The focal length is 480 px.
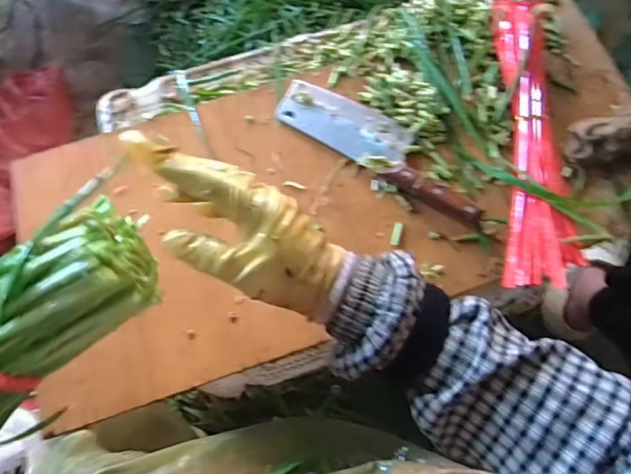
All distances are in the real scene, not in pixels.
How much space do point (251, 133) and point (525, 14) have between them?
0.363 m

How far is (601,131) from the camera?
519mm

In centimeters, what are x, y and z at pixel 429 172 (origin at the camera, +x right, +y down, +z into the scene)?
(13.6, -7.7, 56.3)

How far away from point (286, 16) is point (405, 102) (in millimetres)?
478

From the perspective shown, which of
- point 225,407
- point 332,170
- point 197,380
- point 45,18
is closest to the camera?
point 197,380

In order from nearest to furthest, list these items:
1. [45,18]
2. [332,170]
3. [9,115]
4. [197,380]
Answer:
[197,380] → [332,170] → [9,115] → [45,18]

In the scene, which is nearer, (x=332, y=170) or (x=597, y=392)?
(x=597, y=392)

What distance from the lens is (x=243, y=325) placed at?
51.9 cm

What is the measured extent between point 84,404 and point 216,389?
0.281 m

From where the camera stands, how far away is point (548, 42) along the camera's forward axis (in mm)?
609

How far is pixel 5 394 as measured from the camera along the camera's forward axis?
313 millimetres

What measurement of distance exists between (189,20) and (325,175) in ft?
2.194

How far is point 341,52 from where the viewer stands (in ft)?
2.065

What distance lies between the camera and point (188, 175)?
311 mm

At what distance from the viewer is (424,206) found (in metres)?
0.539

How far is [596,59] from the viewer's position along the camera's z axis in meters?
0.589

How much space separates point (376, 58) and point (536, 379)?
460mm

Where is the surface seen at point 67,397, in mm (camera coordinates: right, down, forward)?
(-257, 167, 504)

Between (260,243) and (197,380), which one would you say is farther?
(197,380)

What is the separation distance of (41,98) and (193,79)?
23.77 inches

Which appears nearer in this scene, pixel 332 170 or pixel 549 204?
pixel 549 204

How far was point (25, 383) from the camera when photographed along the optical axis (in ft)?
1.014

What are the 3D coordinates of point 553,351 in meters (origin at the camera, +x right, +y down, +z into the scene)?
(0.154, 0.074, 0.306)
